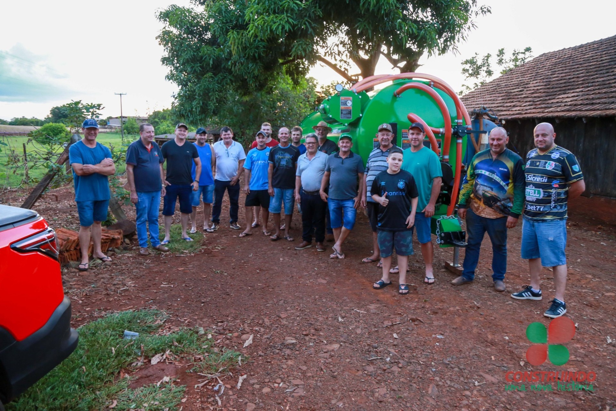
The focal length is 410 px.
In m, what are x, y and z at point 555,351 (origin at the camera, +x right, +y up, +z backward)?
(2.12, -1.25, -3.54)

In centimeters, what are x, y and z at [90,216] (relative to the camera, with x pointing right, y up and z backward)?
(-282, -14, -536)

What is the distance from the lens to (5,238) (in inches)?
85.0

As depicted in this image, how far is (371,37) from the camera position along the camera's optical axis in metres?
10.2

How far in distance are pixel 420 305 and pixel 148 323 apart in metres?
2.79

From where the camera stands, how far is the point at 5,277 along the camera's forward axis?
2.08 meters

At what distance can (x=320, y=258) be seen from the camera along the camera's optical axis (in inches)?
239

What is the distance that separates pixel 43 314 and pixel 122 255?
13.1 feet

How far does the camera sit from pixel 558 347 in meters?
3.61

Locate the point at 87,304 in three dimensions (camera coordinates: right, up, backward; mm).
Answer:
(-2363, -1062, -4430)

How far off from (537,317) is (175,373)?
3481mm

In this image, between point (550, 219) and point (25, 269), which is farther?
point (550, 219)

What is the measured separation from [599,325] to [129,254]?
5896 mm

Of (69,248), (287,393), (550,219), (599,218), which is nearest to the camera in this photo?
(287,393)

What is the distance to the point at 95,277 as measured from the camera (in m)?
5.19

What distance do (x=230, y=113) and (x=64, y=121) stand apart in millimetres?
8057

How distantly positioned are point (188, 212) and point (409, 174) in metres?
3.81

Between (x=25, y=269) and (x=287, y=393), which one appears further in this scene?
(x=287, y=393)

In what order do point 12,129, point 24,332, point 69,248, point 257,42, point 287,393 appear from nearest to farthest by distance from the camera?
point 24,332
point 287,393
point 69,248
point 12,129
point 257,42

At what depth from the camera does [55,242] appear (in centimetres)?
259

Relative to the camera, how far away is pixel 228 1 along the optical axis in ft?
37.1

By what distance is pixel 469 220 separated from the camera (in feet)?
16.0
